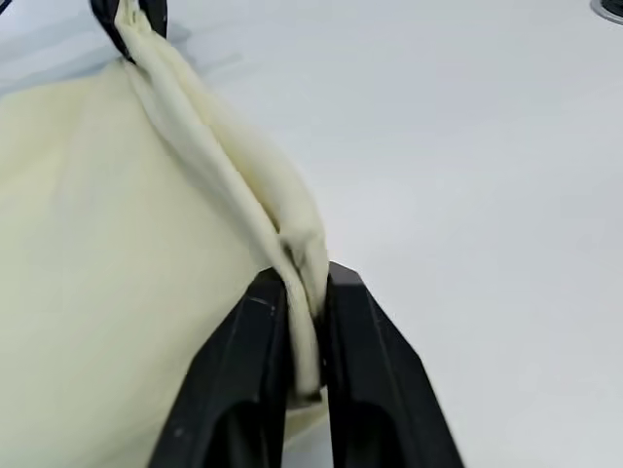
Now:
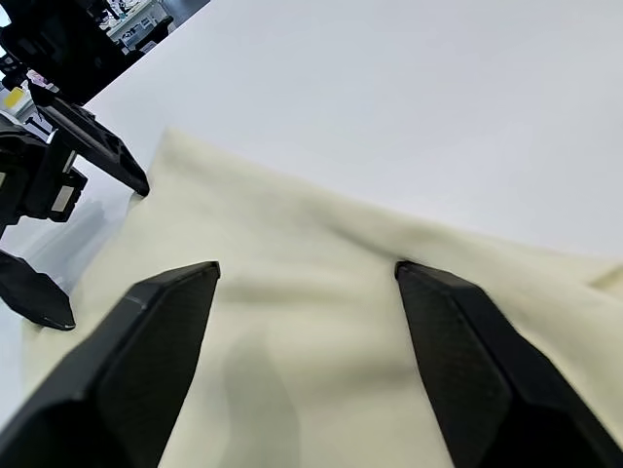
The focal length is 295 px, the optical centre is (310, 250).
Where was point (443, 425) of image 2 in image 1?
on the gripper
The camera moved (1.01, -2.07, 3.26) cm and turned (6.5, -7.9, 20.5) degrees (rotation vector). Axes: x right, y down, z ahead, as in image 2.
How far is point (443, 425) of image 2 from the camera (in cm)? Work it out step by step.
Match in image 1: it moves with the camera, so can't triangulate
Depth ≈ 7.0 cm
